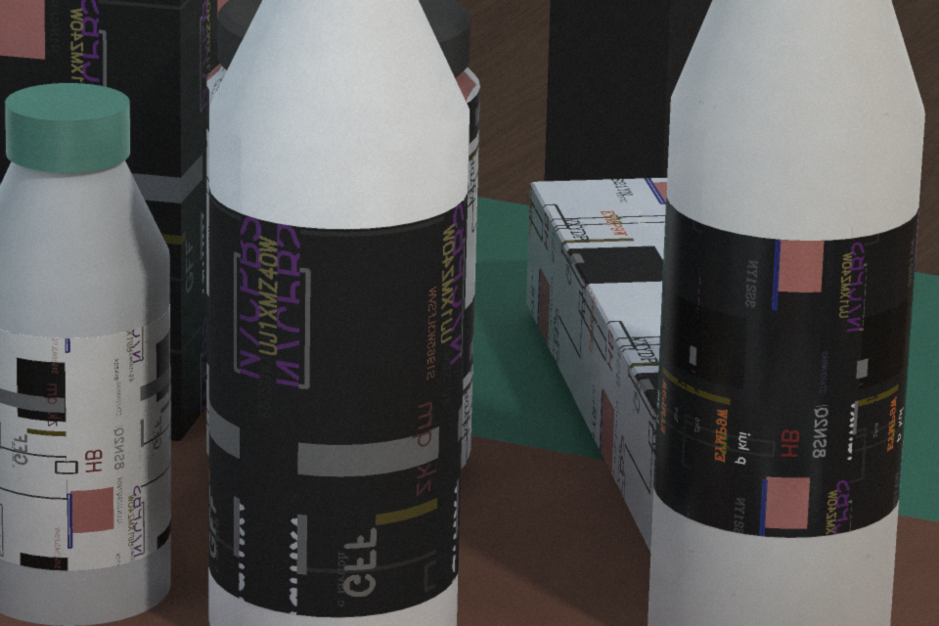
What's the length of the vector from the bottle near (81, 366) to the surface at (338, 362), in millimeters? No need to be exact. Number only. 68
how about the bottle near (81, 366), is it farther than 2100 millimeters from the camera no
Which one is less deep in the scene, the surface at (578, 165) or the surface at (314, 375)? surface at (314, 375)
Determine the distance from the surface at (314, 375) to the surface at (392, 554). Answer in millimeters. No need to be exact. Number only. 51
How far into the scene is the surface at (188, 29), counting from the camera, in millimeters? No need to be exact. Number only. 1048
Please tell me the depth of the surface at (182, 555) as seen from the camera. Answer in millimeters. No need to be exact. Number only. 1013
